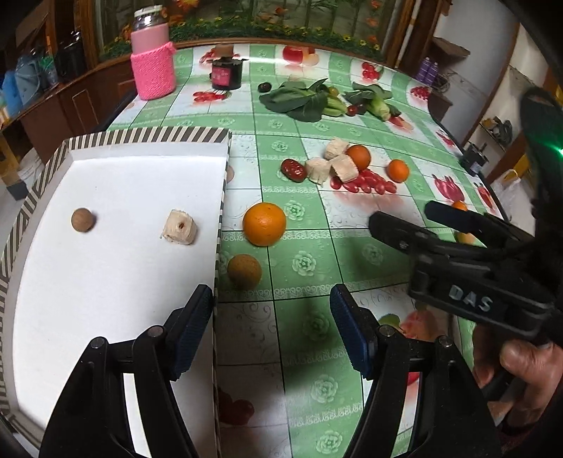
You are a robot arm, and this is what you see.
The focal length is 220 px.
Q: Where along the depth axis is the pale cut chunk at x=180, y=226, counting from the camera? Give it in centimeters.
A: 14.9
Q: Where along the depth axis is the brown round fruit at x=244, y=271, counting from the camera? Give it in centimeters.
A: 14.4
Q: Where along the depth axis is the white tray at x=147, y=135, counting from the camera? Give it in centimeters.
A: 19.1
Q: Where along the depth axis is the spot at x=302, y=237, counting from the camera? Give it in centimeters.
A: 18.5
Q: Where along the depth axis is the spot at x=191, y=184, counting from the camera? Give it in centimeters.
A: 19.6
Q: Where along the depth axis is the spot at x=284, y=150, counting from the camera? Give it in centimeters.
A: 24.6
